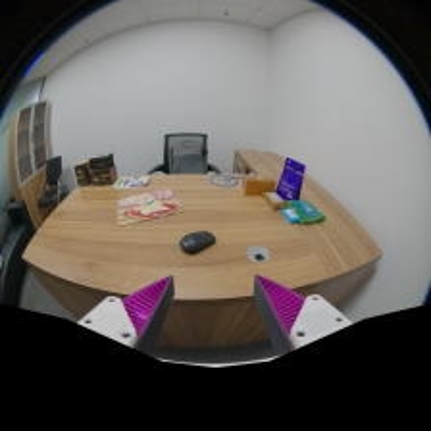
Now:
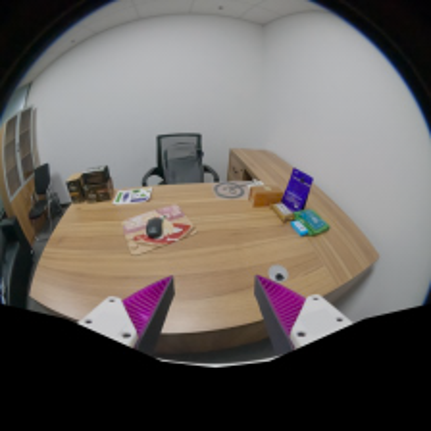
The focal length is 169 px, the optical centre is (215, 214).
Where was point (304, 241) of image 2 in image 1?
[295, 228]
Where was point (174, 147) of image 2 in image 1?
[180, 145]
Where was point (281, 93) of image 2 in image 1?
[286, 95]
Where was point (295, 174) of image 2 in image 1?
[288, 163]
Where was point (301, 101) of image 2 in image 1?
[303, 101]
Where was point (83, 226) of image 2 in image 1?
[83, 203]
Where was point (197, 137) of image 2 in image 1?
[203, 137]
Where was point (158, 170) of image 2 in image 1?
[164, 166]
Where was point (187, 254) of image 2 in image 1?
[168, 228]
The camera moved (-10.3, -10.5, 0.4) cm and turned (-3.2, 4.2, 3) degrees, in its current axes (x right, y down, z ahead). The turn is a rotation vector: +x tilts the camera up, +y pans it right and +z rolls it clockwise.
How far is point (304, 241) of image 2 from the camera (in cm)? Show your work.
Same point in image 1: (295, 228)
Lens distortion: too large to triangulate
Depth by eye ≈ 61.1 cm
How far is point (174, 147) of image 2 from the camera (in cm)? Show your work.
Same point in image 1: (180, 145)
Lens distortion: too large to triangulate
Depth by eye ≈ 136.4 cm
